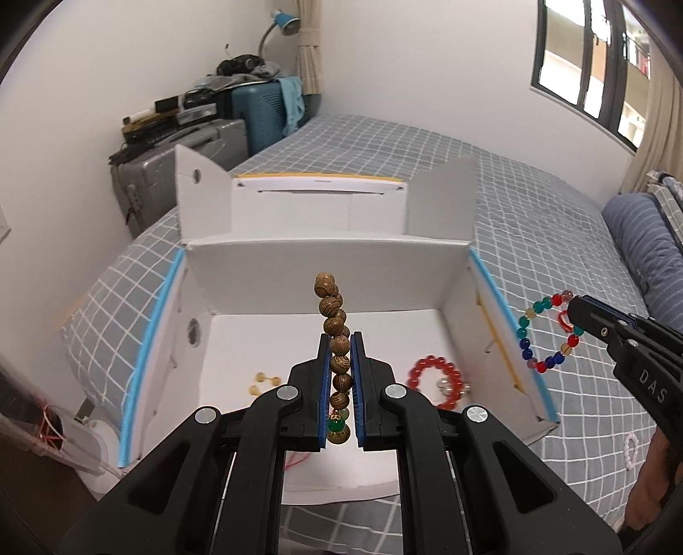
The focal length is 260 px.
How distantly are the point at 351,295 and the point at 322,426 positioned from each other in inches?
10.33

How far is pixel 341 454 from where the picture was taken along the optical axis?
0.729ft

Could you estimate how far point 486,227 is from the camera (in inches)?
22.77

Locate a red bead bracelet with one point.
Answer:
(436, 380)

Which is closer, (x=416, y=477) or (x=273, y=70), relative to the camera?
(x=416, y=477)

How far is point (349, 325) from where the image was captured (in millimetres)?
336

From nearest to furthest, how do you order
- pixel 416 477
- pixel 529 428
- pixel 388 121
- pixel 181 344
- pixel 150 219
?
pixel 416 477 → pixel 529 428 → pixel 181 344 → pixel 150 219 → pixel 388 121

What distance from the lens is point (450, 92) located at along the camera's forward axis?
85.7 centimetres

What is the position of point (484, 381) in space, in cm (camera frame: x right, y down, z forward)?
(16.5, 11.5, 24.9)

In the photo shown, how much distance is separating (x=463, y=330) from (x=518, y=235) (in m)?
0.455

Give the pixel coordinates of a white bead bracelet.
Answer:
(631, 448)

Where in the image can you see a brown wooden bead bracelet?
[334,316]

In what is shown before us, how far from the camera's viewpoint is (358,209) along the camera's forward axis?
1.603 ft

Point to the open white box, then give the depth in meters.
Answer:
(284, 270), 0.288 meters

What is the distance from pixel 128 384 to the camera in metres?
0.238

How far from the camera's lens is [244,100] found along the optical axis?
0.729 meters

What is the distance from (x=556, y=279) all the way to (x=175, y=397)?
71.1 cm

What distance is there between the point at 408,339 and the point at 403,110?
110.7cm

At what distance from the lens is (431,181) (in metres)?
0.396

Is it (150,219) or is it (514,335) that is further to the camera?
(150,219)

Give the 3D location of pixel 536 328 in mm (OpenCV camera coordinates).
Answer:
(332, 81, 345)
